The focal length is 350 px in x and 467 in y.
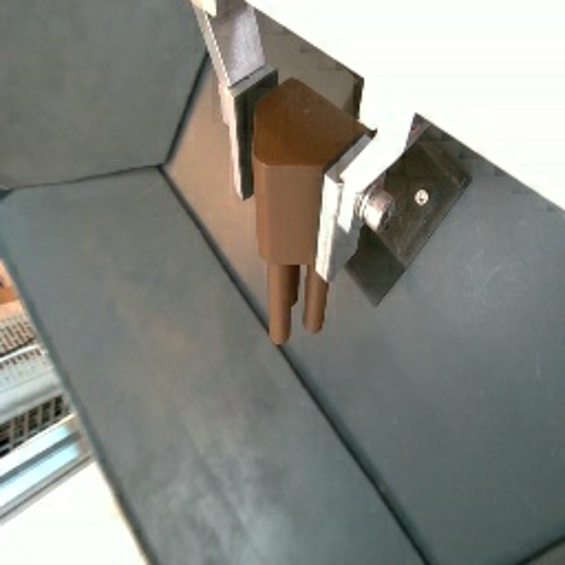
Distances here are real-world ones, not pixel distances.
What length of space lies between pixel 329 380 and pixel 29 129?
0.426 m

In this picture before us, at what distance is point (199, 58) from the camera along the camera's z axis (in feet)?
1.302

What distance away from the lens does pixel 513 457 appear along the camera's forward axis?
294 millimetres

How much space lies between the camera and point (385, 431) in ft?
1.156

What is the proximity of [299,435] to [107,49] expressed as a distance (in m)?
0.387

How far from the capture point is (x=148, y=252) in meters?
0.428

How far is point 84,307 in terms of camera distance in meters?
0.408

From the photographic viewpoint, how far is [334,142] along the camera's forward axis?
0.116 m

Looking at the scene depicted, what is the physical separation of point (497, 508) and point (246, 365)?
0.261 m

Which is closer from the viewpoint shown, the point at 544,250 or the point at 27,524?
the point at 544,250

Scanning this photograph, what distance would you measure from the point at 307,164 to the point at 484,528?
1.108ft

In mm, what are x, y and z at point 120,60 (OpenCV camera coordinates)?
(-179, -191, 392)

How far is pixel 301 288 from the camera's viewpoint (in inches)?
14.81

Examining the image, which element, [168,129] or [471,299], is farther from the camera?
[168,129]

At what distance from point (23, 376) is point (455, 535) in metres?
1.226

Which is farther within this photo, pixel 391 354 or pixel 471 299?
pixel 391 354

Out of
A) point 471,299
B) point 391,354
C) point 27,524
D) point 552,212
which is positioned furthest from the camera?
point 27,524

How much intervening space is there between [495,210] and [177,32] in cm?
34.9

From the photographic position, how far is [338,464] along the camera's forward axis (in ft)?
1.184

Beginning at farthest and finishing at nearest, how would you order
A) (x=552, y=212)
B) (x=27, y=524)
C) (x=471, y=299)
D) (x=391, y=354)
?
1. (x=27, y=524)
2. (x=391, y=354)
3. (x=471, y=299)
4. (x=552, y=212)

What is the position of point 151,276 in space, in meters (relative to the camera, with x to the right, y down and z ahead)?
(-0.152, -0.005, 0.419)

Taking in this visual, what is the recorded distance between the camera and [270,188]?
0.371 ft

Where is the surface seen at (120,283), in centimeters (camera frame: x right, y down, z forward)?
(-18.9, 0.1, 41.7)
